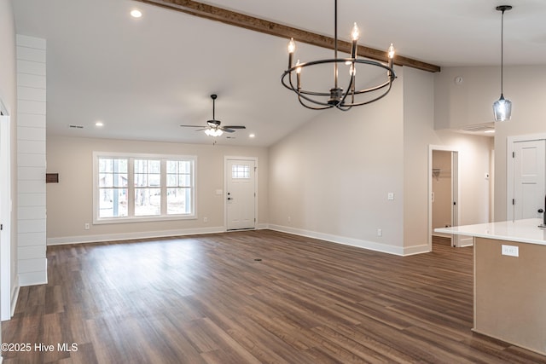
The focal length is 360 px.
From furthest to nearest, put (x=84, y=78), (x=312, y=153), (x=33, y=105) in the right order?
(x=312, y=153)
(x=84, y=78)
(x=33, y=105)

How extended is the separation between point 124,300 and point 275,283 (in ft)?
6.11

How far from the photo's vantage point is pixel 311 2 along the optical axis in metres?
4.06

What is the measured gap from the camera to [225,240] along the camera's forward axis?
8562mm

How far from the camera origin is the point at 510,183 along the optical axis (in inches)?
235

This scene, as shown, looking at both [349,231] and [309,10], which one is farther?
[349,231]

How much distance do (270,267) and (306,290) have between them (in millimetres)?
1348

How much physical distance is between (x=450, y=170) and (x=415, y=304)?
565 cm

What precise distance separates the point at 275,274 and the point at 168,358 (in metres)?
2.67

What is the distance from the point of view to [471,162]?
7.81 meters

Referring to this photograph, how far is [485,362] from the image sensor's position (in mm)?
2686

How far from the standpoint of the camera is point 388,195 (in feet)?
22.5

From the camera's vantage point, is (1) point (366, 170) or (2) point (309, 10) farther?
(1) point (366, 170)

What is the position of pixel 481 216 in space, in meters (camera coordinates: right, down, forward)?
(4.58, 0.75, 8.02)

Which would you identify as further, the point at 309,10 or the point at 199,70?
the point at 199,70

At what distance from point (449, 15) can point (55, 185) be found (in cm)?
811

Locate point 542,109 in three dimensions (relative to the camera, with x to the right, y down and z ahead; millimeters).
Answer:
(4131, -1113, 5598)

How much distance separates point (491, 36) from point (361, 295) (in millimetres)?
3585

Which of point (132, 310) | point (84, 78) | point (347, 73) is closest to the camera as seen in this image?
point (132, 310)

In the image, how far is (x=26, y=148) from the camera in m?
4.73

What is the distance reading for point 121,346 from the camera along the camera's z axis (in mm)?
2973

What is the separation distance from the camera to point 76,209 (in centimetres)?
824

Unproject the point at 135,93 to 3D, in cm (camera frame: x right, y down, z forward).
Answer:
(-250, -161, 661)
